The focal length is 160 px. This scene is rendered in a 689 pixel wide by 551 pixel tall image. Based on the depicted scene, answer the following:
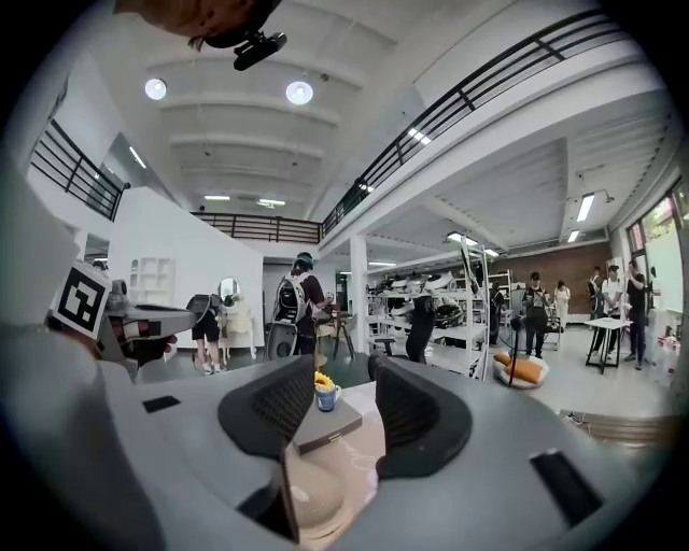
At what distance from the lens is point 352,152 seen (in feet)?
12.36

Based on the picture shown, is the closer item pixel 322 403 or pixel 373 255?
pixel 322 403

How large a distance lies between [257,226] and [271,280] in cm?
177.7

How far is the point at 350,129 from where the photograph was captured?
11.754 feet

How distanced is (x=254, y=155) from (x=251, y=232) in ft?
9.74

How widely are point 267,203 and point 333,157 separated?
4172 mm

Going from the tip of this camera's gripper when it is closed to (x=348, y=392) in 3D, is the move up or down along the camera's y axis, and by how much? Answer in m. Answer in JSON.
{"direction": "down", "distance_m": 0.496}

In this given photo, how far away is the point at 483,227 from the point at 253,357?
569.2 cm

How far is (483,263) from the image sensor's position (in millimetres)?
1611

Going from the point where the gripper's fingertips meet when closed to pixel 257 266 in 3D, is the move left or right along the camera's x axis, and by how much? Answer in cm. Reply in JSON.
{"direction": "left", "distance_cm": 186.2}

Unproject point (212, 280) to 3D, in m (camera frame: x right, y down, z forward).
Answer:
(-2.657, 0.055, 2.729)

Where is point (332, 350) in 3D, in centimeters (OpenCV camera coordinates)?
(-28.4, 152.5, 324.2)

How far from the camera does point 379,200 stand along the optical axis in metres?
2.41

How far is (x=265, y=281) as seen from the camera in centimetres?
500.0

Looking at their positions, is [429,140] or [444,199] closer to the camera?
[429,140]

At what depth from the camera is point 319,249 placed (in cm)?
525.7

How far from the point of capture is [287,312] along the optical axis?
161.8cm

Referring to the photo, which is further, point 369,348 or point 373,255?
point 373,255

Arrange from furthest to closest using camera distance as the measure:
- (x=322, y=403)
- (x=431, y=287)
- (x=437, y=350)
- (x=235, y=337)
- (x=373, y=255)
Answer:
1. (x=373, y=255)
2. (x=235, y=337)
3. (x=437, y=350)
4. (x=431, y=287)
5. (x=322, y=403)

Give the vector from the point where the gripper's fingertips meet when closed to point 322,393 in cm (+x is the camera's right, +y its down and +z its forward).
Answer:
(-7.2, 34.3, 37.9)

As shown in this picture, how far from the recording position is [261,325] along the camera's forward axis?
3053 millimetres

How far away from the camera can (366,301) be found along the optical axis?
309.2 centimetres

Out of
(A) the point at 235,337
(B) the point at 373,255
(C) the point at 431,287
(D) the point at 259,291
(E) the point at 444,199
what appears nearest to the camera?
(C) the point at 431,287

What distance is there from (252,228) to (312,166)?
335.7cm

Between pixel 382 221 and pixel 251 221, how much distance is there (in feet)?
13.56

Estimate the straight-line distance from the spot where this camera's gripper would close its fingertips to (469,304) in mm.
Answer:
1703

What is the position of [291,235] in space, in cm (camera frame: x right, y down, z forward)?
(-175.7, -137.1, 502.4)
